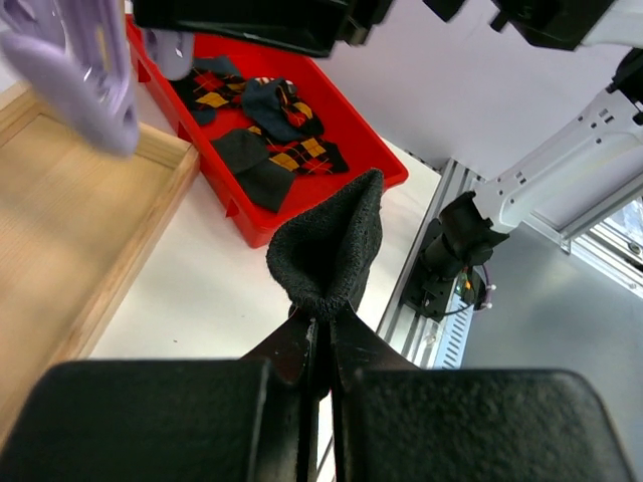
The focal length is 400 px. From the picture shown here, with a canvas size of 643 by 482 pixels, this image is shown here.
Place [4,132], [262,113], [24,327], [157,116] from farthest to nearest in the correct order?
[262,113], [157,116], [4,132], [24,327]

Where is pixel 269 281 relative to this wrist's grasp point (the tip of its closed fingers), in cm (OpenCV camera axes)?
(-7.5, 3.4, 37.4)

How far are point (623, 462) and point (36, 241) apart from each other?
1.771ft

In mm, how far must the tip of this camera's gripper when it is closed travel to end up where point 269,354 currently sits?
68

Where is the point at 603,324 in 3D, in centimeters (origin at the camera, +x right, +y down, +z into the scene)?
(51.2, 15.3, 72.1)

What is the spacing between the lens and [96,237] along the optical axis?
0.467 metres

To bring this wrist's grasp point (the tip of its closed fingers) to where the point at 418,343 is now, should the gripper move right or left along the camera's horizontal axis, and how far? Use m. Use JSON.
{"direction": "right", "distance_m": 0.129}

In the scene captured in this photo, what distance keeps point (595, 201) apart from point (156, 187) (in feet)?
2.614

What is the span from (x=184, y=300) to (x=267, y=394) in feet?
1.525

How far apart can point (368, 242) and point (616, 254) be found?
963mm

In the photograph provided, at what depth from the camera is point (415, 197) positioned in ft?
2.406

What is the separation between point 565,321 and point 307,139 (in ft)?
1.812

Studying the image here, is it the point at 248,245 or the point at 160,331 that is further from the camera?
the point at 248,245

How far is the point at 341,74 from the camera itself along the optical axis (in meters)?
0.813

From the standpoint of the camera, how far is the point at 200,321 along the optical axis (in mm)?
462

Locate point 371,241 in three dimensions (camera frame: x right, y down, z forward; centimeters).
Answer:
(1.6, 0.0, 14.2)

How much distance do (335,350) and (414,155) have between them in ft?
2.726

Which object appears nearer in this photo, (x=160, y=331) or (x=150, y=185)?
(x=160, y=331)

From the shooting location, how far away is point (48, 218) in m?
0.459

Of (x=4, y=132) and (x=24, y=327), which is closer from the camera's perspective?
(x=24, y=327)

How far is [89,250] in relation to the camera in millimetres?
455

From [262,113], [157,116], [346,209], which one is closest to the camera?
[346,209]

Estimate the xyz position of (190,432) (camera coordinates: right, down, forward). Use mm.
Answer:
(-11, 15, 30)

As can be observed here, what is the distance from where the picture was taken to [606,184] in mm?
739

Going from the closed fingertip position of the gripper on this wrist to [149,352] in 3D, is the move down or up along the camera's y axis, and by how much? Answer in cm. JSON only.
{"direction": "down", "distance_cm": 10.1}

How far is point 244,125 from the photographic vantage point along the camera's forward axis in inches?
26.15

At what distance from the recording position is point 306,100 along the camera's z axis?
74.0 centimetres
